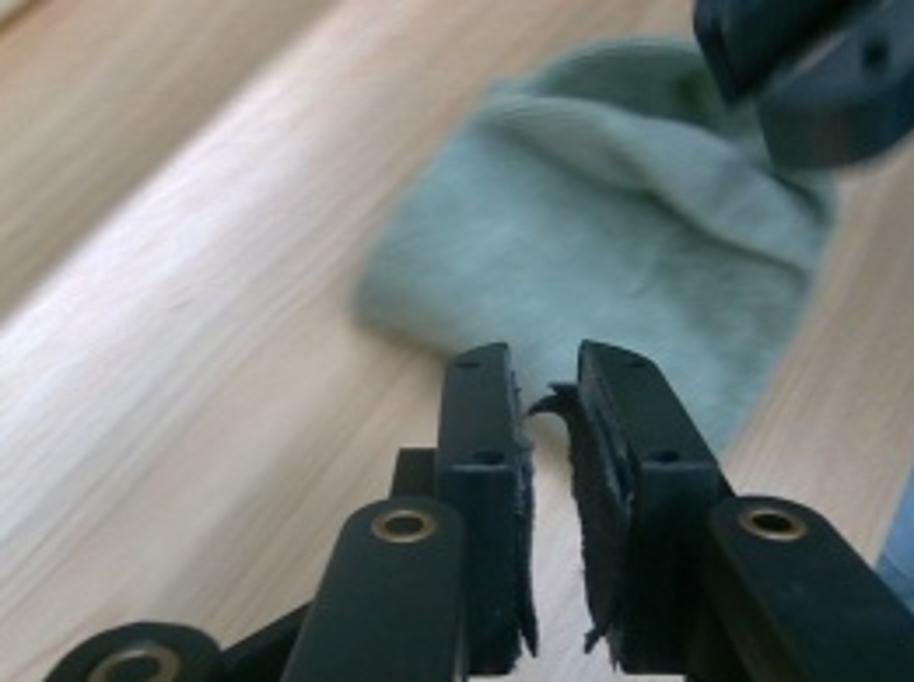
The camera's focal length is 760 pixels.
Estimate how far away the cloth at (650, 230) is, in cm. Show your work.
Physical size ~ 9.0 cm
Endpoints: (444, 151), (806, 291)
Size in the image = sqrt((806 - 444)**2 + (291 - 151)**2) = 388 px
Distance from the camera = focal length * physical size / size in the image = 760 * 9.0 / 388 = 17.6 cm
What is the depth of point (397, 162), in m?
0.169
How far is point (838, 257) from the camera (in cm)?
19.5
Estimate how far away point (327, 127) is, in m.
0.168
